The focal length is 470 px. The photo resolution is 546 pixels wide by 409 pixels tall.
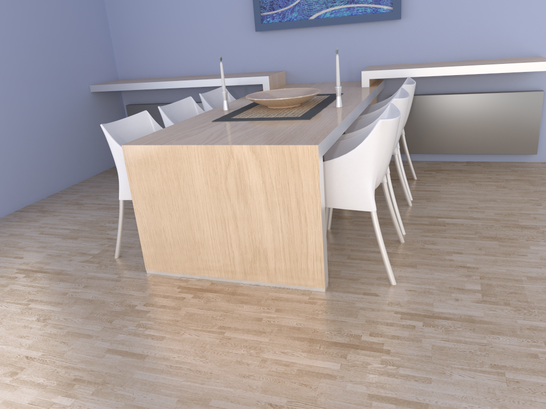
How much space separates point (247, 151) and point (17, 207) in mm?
2584

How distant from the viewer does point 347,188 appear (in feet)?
7.22

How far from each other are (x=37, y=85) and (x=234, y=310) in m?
2.92

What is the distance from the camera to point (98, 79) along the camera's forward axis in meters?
4.63

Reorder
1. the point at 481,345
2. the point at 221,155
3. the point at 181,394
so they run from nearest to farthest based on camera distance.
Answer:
the point at 181,394 < the point at 481,345 < the point at 221,155

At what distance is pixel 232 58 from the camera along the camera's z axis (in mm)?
4442

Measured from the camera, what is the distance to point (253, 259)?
7.63ft

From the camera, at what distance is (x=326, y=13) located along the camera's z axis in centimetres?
396

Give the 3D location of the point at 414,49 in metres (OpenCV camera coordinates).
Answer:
(1.17, -1.28, 3.90)

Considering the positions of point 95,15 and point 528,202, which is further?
point 95,15

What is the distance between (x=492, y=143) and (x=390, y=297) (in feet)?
7.63

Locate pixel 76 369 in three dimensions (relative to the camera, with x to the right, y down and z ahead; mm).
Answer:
(-774, 653, 1864)

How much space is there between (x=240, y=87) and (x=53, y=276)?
258 cm

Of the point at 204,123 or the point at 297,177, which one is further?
the point at 204,123

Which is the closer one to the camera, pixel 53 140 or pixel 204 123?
pixel 204 123

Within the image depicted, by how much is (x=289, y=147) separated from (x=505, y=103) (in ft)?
8.24

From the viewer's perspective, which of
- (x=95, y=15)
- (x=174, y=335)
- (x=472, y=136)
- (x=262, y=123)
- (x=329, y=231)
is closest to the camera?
(x=174, y=335)

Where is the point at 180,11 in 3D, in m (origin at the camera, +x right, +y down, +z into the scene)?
(-0.87, -1.82, 4.45)

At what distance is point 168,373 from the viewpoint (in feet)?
5.91

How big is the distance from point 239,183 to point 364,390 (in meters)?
1.05

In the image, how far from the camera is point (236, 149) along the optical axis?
2.15 metres

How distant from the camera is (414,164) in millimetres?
4117

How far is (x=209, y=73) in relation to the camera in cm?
457
